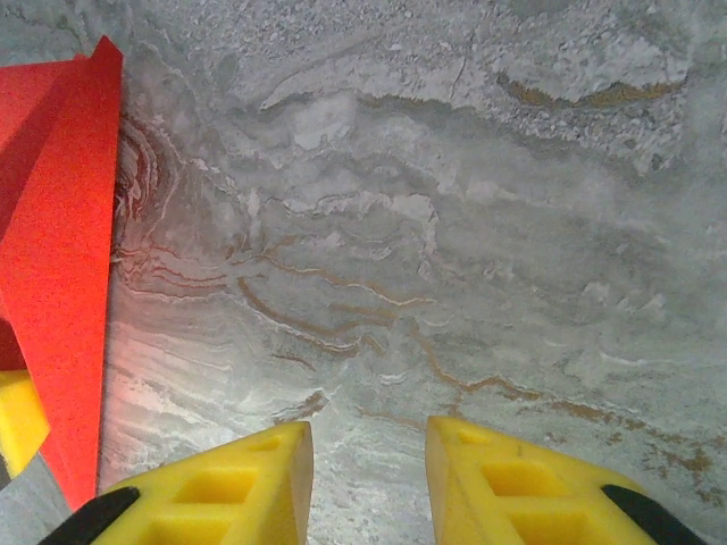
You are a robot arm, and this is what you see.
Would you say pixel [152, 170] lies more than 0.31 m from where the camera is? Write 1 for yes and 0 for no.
0
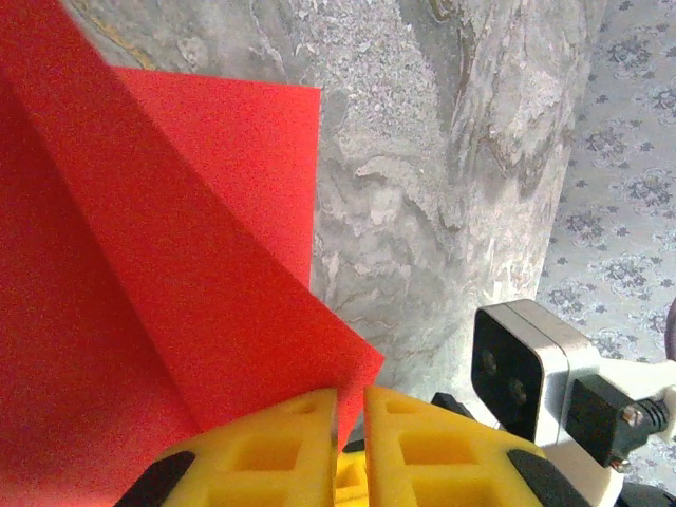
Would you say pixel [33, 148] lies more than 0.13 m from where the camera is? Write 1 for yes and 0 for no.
0
